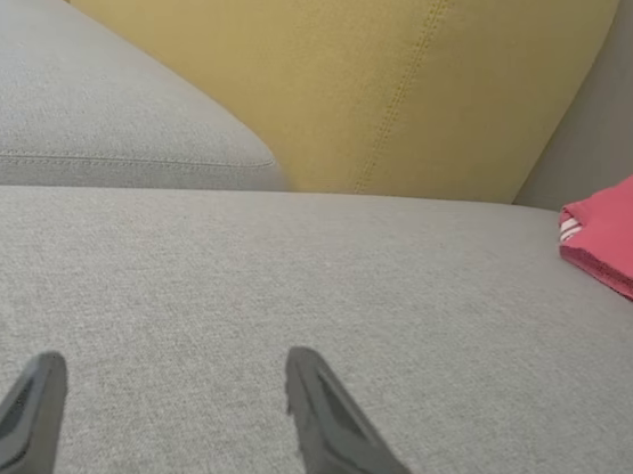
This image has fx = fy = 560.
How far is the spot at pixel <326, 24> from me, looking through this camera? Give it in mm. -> 684 millimeters.
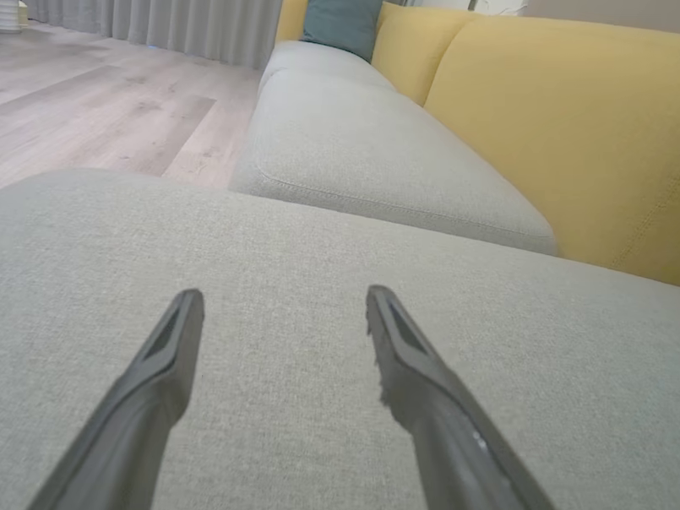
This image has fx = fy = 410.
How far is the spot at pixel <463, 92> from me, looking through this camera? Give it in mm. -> 1335 millimeters.
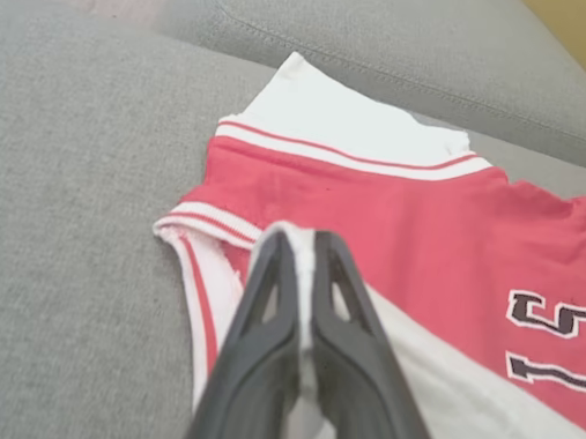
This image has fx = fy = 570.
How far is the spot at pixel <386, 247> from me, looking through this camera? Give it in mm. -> 248 millimeters.
